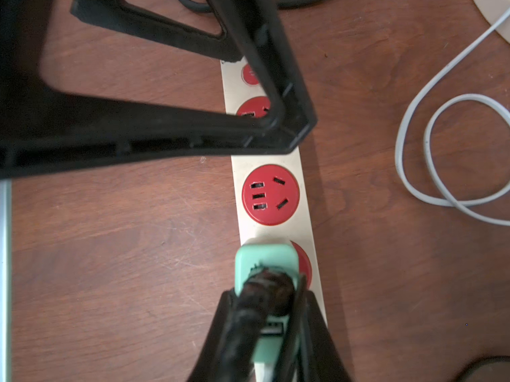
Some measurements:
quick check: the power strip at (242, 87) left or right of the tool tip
Left.
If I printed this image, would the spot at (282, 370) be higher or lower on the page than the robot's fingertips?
Lower.
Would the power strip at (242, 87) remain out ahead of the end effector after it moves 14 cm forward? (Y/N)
N.
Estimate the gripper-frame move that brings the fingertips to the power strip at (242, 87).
Left 1.9 cm, up 7.0 cm and forward 10.0 cm.
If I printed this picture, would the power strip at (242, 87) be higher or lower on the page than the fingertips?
Higher.
